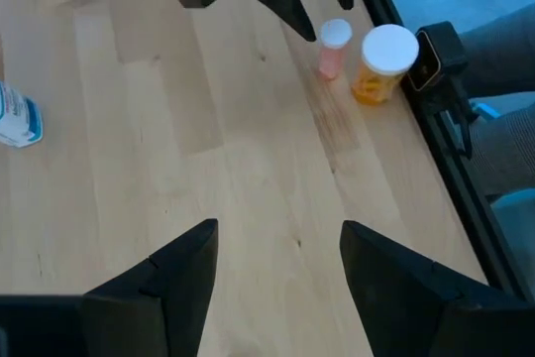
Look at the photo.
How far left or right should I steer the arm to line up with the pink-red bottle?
My estimate is 0.062 meters to the right.
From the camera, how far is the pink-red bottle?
It's roughly 0.277 meters from the lens.
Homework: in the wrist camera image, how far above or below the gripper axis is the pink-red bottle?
A correction of 0.080 meters up.
